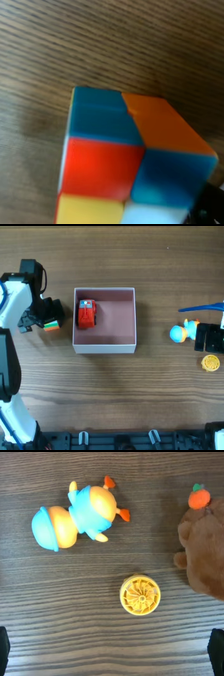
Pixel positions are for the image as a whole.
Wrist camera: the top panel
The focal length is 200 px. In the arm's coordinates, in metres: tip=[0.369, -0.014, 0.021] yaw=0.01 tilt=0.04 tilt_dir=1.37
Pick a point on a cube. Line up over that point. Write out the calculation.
Cube: at (130, 156)
Going straight down, the gripper lands at: (85, 184)
Error right in the image ≈ 0.014 m
Error up in the image ≈ 0.031 m
Image right, in the arm's axes = (cos(yaw), sin(yaw)) = (cos(0.01), sin(0.01)) = (1.000, 0.010)
Image up, in the arm's axes = (-sin(yaw), cos(yaw)) = (-0.010, 1.000)
Move = error right × image right + error up × image up = 0.014 × (1.000, 0.010) + 0.031 × (-0.010, 1.000) = (0.014, 0.031) m
Target = tip + move = (0.369, -0.014) + (0.014, 0.031) = (0.383, 0.017) m
Distance to move = √(0.014² + 0.031²) = 0.034 m
Lined up before moving (within 0.02 m)? 0.034 ≥ 0.02, so no
